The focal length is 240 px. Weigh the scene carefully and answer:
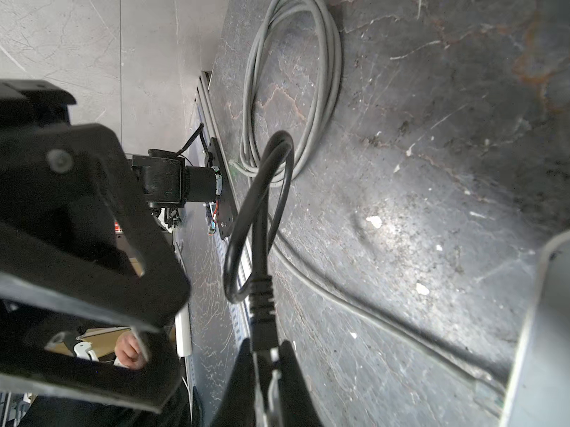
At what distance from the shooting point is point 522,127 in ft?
0.398

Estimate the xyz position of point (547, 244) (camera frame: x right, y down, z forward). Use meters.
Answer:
(0.116, 0.013, 0.115)

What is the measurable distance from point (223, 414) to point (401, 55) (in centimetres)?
20.8

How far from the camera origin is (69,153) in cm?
8.3

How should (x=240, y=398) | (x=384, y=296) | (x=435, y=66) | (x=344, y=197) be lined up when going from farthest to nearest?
(x=344, y=197), (x=384, y=296), (x=435, y=66), (x=240, y=398)

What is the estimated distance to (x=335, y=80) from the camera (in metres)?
0.211

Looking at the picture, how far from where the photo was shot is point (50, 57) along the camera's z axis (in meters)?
0.464

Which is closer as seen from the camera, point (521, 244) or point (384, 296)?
point (521, 244)

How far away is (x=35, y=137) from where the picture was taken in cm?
7.6

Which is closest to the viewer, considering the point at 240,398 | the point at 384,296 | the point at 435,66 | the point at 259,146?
the point at 240,398

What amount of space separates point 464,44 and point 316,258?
0.177 meters

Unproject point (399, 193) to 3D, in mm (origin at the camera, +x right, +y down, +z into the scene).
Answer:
(78, -13, 170)

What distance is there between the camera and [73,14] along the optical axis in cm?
43.1

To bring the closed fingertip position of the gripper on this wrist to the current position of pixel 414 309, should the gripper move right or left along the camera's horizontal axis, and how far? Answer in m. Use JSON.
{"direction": "right", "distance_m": 0.091}

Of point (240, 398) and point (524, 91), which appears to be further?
point (524, 91)

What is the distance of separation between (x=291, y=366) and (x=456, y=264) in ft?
0.387

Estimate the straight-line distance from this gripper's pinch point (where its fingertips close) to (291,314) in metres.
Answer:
0.188

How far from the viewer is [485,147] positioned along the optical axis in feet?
0.435

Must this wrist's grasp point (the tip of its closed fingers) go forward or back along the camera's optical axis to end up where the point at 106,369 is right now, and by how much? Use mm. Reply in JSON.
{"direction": "back", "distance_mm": 21}

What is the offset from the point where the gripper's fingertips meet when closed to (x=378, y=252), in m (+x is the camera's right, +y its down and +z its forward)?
(0.076, -0.023, 0.090)

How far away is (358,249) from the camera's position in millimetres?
198

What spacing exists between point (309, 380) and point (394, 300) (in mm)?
136

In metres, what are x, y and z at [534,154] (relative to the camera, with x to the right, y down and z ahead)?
(0.114, -0.026, 0.118)

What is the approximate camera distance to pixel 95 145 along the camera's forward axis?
0.089 metres

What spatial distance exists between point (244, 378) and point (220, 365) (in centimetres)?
46.6

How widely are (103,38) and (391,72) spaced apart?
23.44 inches

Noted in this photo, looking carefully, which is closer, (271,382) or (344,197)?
(271,382)
